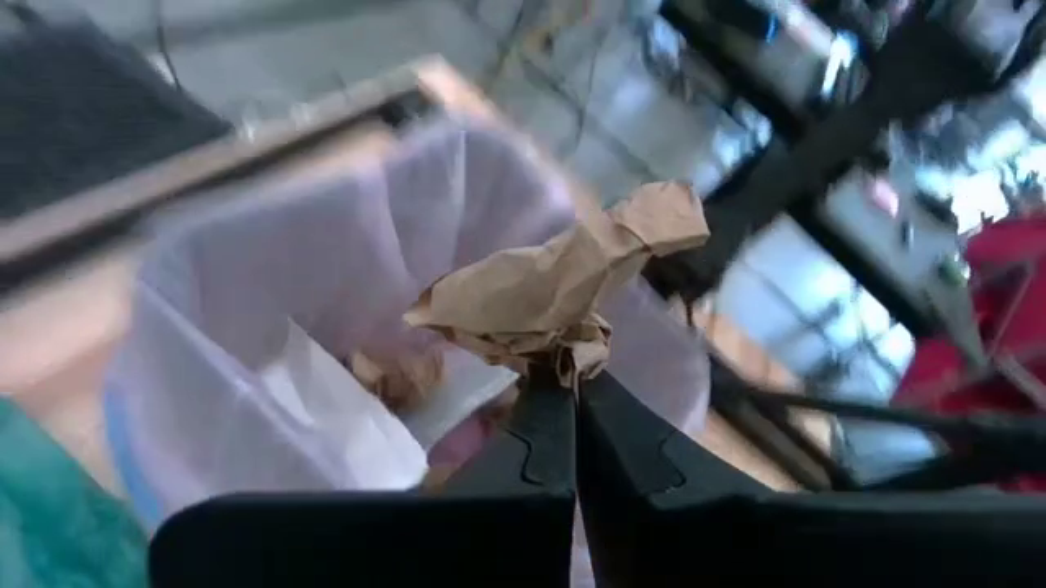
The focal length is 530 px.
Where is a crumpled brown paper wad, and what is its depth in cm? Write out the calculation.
Location: (548, 294)
Opposite edges: (544, 244), (602, 367)
Apparent span = √((602 − 544)² + (367 − 244)²) = 136 px
Real span ≈ 2.6 cm
Depth = focal length × real span / apparent span = 530 × 2.6 / 136 = 10.1 cm
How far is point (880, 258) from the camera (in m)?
0.820
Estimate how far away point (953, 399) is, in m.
1.738
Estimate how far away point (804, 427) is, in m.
0.710
